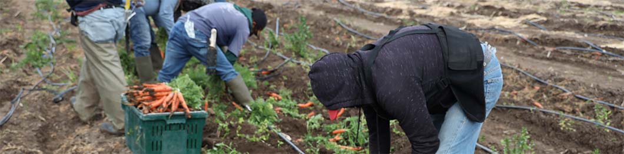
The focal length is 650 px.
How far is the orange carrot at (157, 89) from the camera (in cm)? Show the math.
Edges: (142, 89), (172, 88)
True size ≈ 23.8 cm
Size in pixels = √((172 - 142)² + (89 - 88)²) = 30 px
Depth = focal length × true size / size in pixels = 650 × 23.8 / 30 = 515.7 cm
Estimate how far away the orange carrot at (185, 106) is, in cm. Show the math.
Edges: (178, 91), (190, 117)
True size ≈ 22.0 cm
Size in pixels = √((190 - 178)² + (117 - 91)²) = 29 px
Depth = focal length × true size / size in pixels = 650 × 22.0 / 29 = 493.1 cm
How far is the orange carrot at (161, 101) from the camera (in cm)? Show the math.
Edges: (149, 107), (173, 94)
True size ≈ 20.6 cm
Size in pixels = √((173 - 149)² + (107 - 94)²) = 27 px
Depth = focal length × true size / size in pixels = 650 × 20.6 / 27 = 495.9 cm
